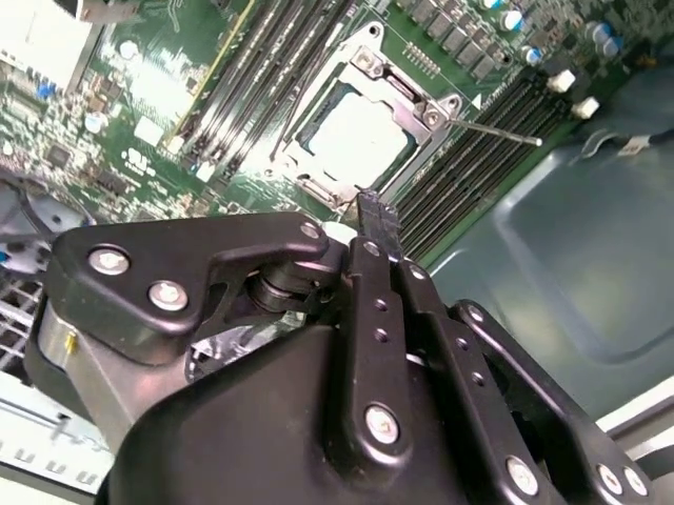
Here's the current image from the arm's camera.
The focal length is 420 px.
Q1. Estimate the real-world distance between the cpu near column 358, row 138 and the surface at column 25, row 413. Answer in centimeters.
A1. 24.2 centimeters

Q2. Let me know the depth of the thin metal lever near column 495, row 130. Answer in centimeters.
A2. 22.4 centimeters

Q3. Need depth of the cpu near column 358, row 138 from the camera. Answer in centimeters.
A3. 22.5 centimeters

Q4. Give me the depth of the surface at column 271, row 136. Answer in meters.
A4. 0.230 meters

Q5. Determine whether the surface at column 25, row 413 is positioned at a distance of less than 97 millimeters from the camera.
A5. No

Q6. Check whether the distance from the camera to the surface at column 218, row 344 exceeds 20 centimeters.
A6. Yes

